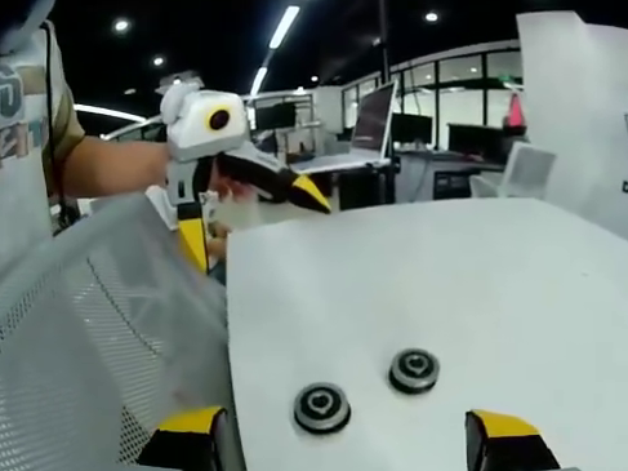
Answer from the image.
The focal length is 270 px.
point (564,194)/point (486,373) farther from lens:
point (564,194)
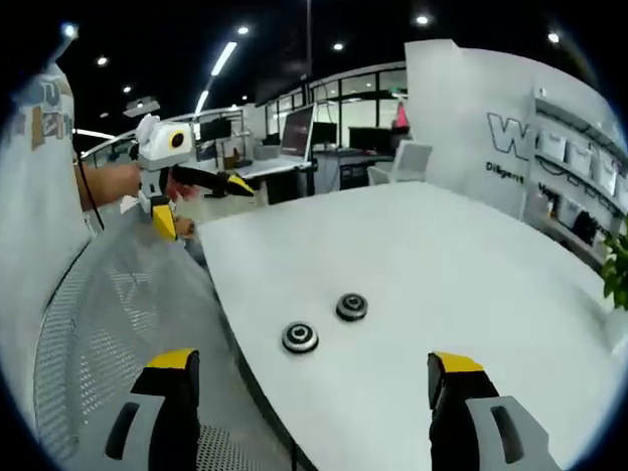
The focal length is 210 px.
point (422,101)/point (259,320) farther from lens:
point (422,101)
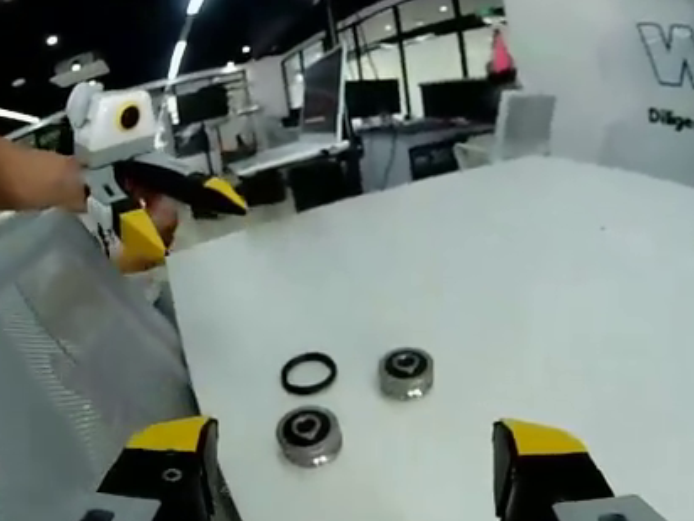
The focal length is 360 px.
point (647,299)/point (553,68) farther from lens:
point (553,68)
